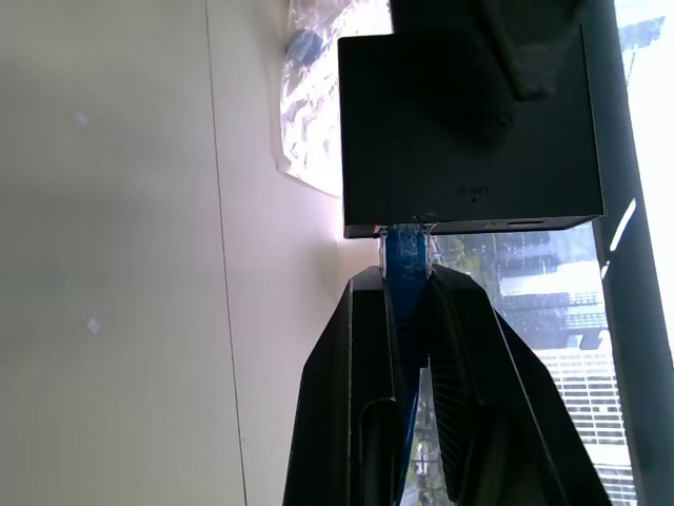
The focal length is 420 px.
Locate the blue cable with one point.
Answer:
(407,258)

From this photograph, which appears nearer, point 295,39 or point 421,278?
point 421,278

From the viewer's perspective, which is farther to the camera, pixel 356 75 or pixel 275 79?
pixel 275 79

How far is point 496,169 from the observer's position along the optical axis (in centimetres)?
8.5

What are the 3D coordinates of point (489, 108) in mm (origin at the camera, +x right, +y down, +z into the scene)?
(32, -30, 85)

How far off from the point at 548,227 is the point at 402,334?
0.131ft

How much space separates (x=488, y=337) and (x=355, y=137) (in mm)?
48

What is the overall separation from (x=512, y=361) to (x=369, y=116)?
55 millimetres

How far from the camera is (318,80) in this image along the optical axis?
1.425 feet

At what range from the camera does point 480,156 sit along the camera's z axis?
0.280 ft

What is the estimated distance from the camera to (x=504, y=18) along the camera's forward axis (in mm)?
79

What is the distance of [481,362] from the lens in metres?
0.063

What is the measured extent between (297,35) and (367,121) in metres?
0.384

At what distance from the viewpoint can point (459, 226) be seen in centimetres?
8.8

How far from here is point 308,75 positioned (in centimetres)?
42.3

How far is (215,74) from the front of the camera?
314 mm

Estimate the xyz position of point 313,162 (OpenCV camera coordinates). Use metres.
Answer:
(-0.019, -0.092, 0.428)
